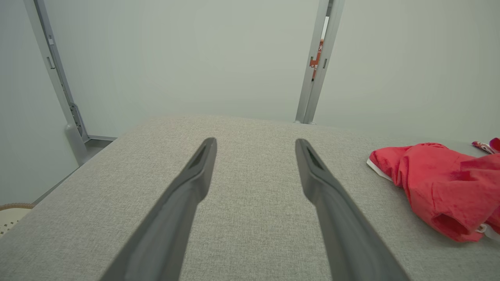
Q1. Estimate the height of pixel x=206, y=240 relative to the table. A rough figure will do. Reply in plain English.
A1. Measured up from the table, pixel x=206, y=240 is at 0.00 m.

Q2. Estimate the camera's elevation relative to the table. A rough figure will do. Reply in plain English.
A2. The lens's height over the table is 0.21 m.

